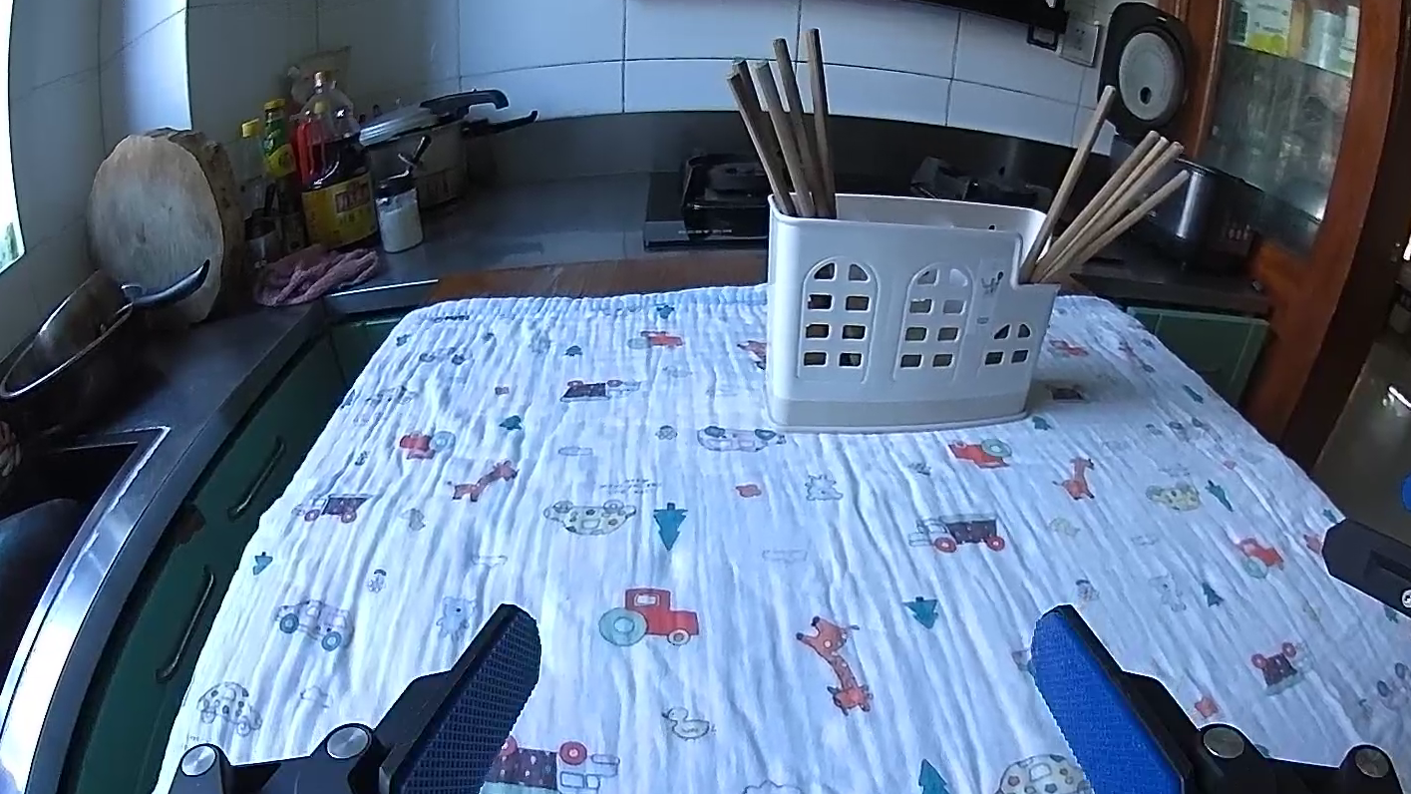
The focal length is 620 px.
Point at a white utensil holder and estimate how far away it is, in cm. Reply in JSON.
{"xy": [904, 317], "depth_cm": 35.9}
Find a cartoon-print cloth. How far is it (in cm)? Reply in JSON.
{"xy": [788, 781], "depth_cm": 21.0}
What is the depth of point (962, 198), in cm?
91.9
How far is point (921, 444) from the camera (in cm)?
39.5
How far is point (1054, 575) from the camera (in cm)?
30.3
